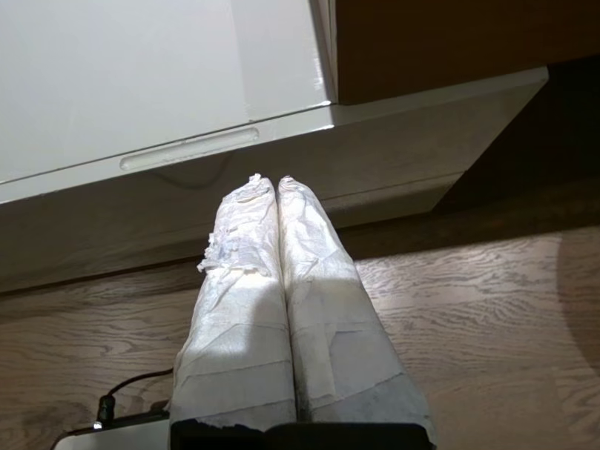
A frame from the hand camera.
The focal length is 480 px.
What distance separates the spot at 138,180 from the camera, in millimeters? 403 mm
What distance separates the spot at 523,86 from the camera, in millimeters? 375 mm
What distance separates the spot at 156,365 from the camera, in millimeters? 934 mm
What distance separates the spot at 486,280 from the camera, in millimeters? 901 mm
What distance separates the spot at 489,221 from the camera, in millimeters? 920 mm
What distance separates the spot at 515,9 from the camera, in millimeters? 278 mm
